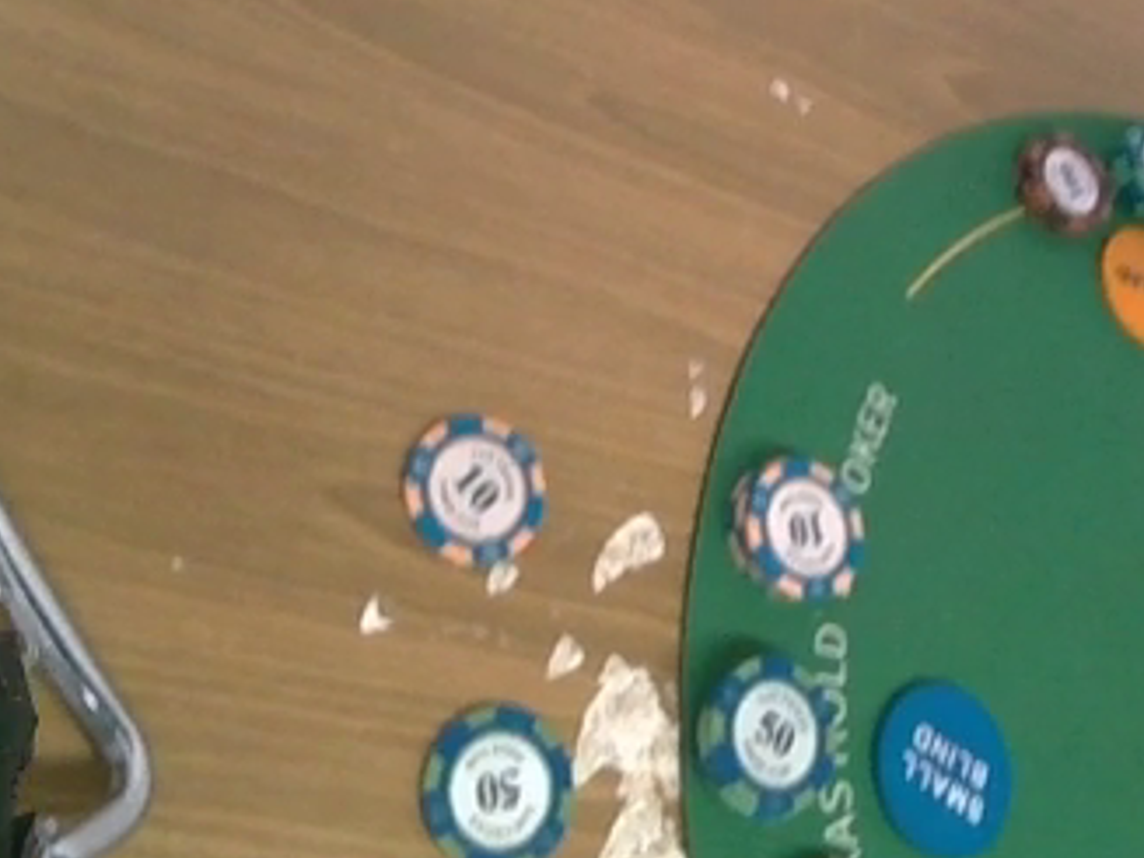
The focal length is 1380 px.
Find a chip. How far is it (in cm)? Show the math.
Position in the image: (495, 772)
Opposite edges: (421, 791), (572, 791)
Size in pixels = 572 - 421 = 151 px
True size ≈ 3.9 cm
Depth = focal length * true size / size in pixels = 1380 * 3.9 / 151 = 35.6 cm
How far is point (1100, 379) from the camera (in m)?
0.497
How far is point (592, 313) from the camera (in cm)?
40.9
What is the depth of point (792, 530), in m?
0.394
